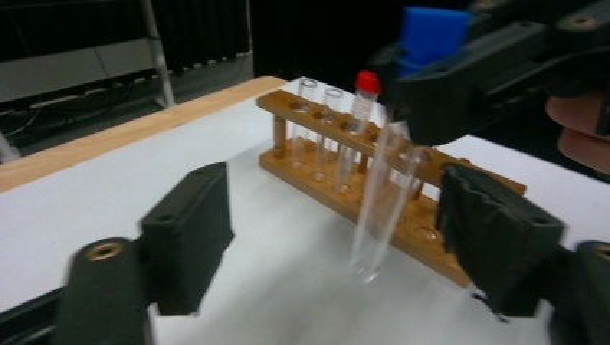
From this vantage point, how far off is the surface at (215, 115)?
46.0 cm
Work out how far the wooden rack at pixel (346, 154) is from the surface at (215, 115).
25.4 cm
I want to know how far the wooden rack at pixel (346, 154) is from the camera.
28.4 cm
